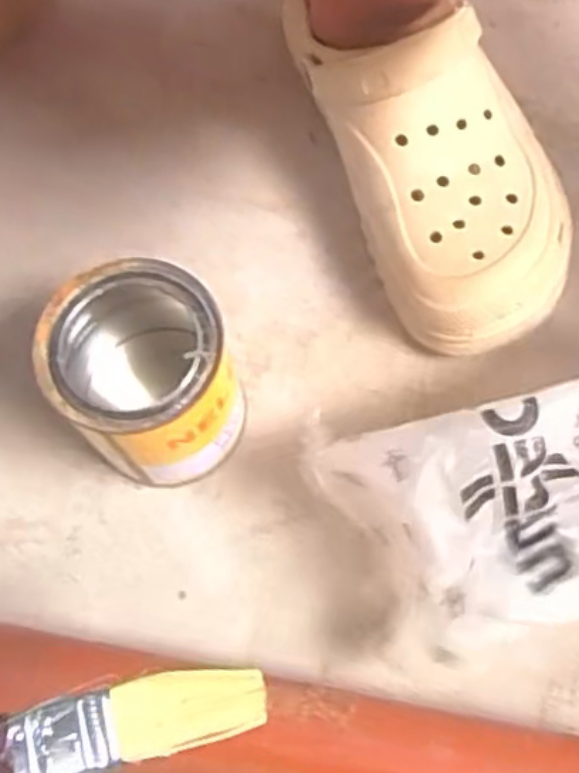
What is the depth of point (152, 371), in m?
0.376
